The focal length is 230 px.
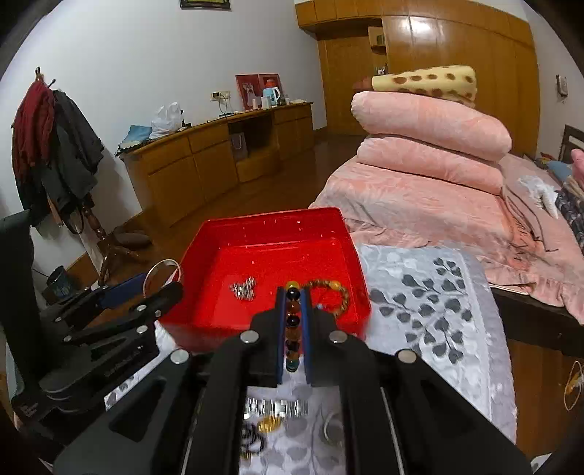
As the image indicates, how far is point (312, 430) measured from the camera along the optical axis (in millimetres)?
164

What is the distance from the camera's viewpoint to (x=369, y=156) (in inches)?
31.81

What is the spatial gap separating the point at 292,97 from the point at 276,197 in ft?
6.609

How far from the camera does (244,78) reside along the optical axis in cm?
199.9

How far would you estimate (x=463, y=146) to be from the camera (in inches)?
22.32

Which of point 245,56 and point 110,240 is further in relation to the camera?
point 245,56

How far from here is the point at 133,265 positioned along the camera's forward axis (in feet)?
4.047

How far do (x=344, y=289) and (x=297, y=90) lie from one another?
333.1 cm

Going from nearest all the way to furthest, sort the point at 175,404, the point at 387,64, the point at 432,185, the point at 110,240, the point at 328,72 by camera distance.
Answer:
the point at 175,404 → the point at 432,185 → the point at 110,240 → the point at 387,64 → the point at 328,72

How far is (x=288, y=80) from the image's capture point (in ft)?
8.386

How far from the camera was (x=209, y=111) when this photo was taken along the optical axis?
183.2cm

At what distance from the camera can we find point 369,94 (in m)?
0.691

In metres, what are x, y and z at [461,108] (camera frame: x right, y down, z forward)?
(0.604, -0.473, 0.529)

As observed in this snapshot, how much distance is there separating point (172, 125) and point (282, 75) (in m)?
1.942

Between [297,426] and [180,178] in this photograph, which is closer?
[297,426]

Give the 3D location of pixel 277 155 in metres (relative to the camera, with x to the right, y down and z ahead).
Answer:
(-0.152, -0.849, 2.138)

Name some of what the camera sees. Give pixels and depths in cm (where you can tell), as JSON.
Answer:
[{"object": "beaded bracelet", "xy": [293, 321]}, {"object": "grey leaf-patterned bedspread", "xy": [430, 292], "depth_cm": 28.0}, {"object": "metal watch band", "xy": [275, 408]}]

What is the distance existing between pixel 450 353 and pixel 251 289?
296 millimetres
